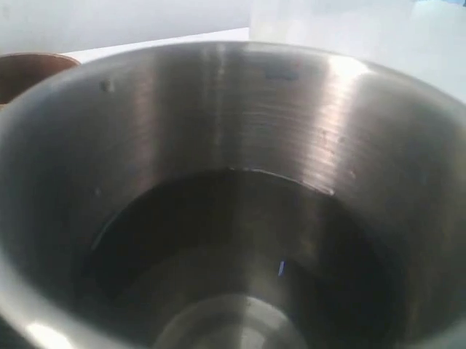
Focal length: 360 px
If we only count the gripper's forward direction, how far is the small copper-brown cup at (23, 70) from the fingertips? 10.5 centimetres
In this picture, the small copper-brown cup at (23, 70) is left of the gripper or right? left
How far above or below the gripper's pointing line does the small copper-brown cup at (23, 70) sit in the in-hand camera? 4.7 centimetres up
